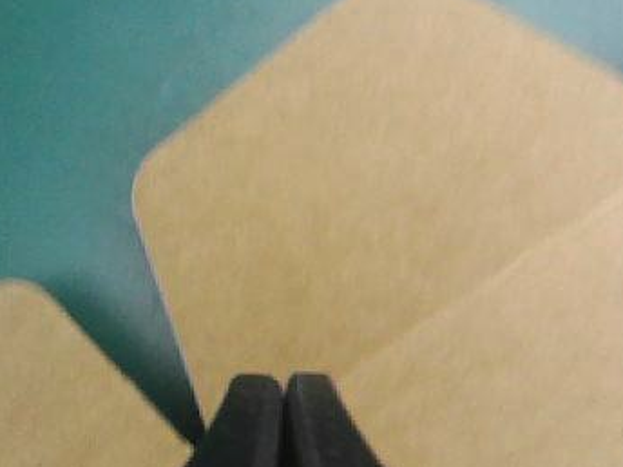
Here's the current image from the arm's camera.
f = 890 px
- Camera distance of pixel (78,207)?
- Close to 33.0 cm.
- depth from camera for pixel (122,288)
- 32.9 cm from the camera.
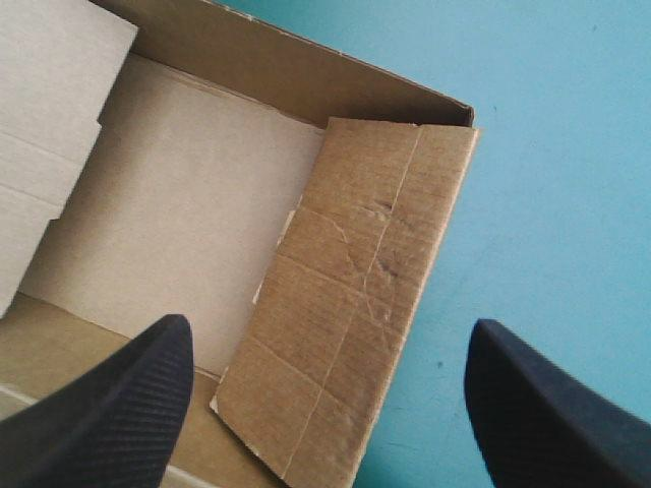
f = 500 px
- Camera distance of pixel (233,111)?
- Close to 32.9 cm.
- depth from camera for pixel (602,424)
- 7.7 cm from the camera.
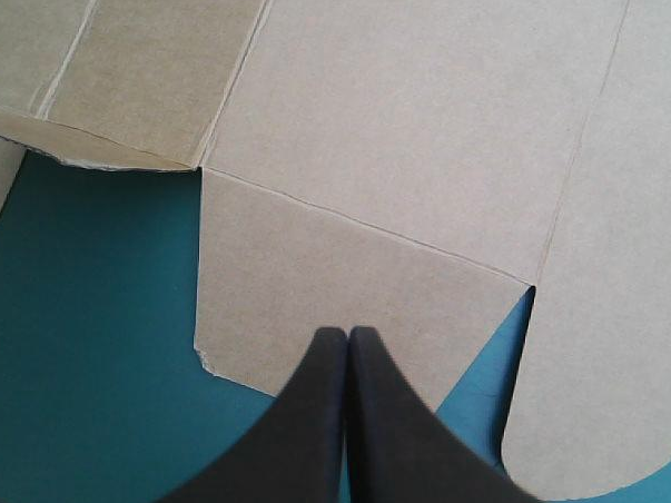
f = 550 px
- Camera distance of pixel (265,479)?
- Close to 6.7 cm.
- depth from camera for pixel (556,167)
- 28.5 cm from the camera.
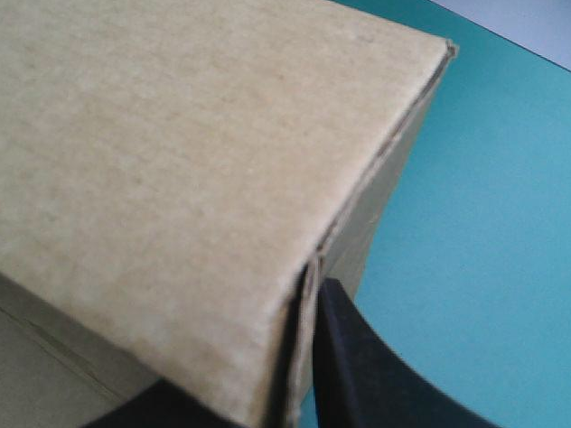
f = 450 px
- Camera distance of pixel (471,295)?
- Close to 26.3 cm.
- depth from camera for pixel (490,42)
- 36.8 cm from the camera.
